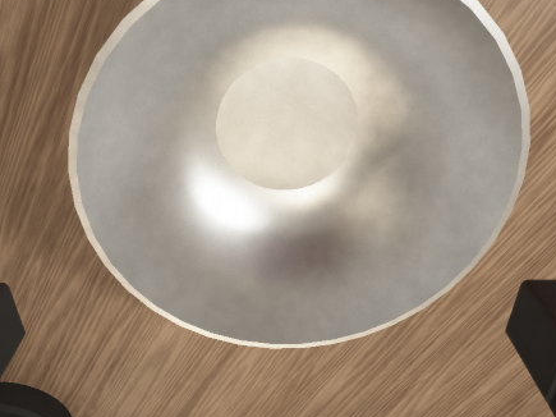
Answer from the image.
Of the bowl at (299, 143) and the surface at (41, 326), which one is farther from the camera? The surface at (41, 326).
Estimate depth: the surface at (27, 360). 32.1 centimeters.
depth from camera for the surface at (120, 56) 16.9 centimeters.
